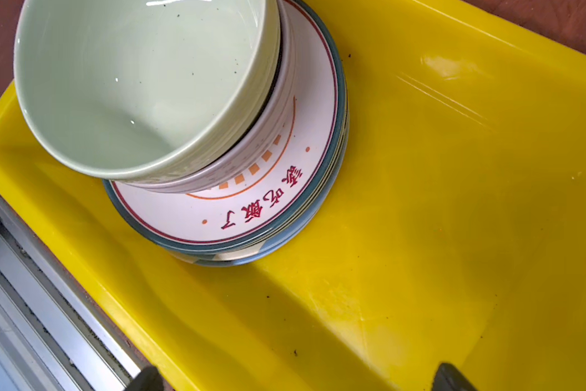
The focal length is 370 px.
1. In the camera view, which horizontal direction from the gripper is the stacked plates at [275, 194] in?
Left
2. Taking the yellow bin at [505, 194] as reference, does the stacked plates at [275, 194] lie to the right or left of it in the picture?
Left
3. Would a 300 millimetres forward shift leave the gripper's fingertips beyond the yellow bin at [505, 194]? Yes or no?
Yes
